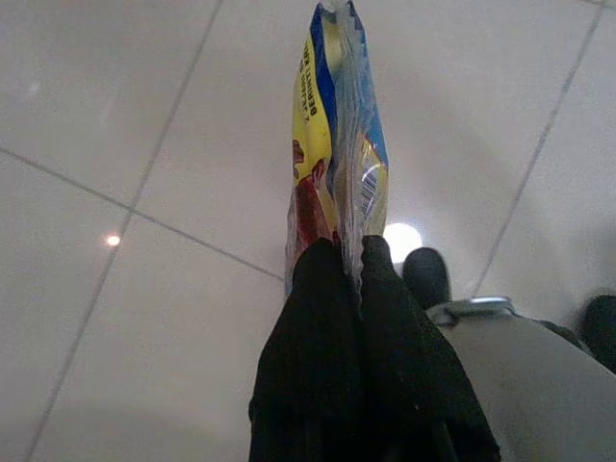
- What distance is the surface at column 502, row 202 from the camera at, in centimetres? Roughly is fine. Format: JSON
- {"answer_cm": 58}
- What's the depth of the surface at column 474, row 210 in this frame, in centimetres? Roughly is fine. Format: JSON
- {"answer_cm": 59}
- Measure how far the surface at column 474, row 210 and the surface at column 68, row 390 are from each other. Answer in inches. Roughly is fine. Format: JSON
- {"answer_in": 29}
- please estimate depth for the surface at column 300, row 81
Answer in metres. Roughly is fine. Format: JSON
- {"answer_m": 0.14}
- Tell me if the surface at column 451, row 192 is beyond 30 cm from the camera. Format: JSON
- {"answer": true}
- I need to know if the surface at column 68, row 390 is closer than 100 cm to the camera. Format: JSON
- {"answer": true}
